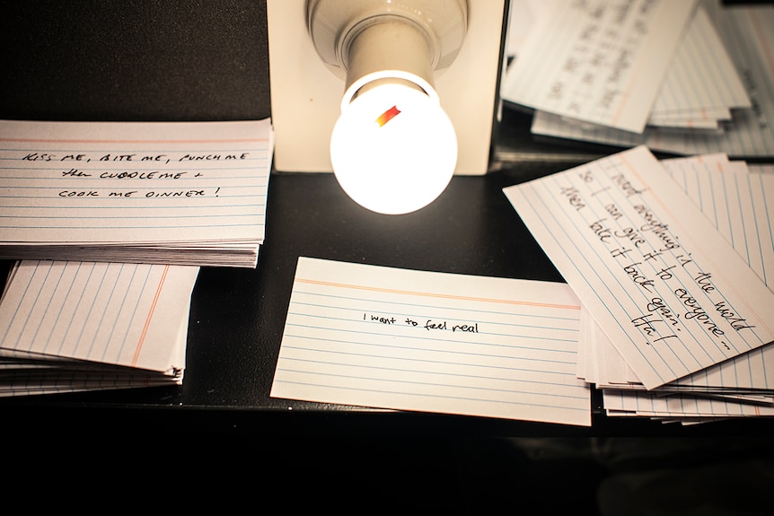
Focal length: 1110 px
In the actual world, the lined paper card at [433, 343] is how far from the surface at [532, 178]? (in cm) Leave out the unit.
11.6

Is it the case that the surface at [271, 323] lies farther from the camera than the surface at [532, 178]? (yes/no)
no

Where along the depth axis is the lined paper card at [433, 343], counting from the camera? (in cm) Leave out the unit.
44.8

